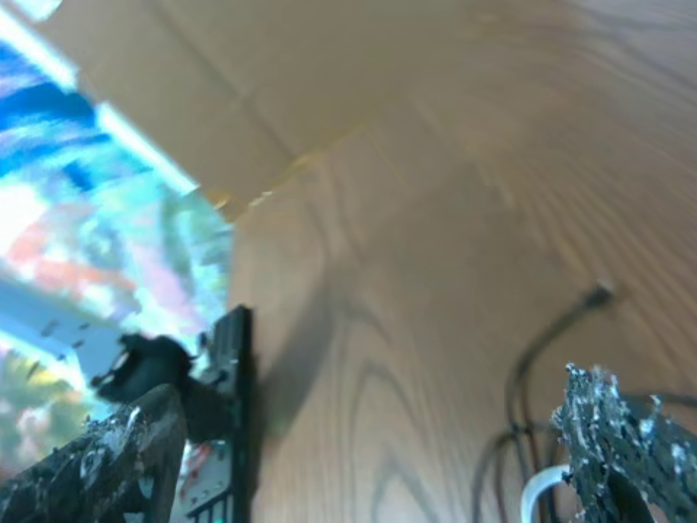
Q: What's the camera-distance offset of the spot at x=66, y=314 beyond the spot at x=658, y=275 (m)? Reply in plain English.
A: In this image, the spot at x=66, y=314 is behind the spot at x=658, y=275 by roughly 0.102 meters.
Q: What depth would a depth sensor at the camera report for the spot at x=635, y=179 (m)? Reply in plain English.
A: The distance from the camera to the spot at x=635, y=179 is 0.432 meters.
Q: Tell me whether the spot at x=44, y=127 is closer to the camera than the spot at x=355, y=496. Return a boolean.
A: False
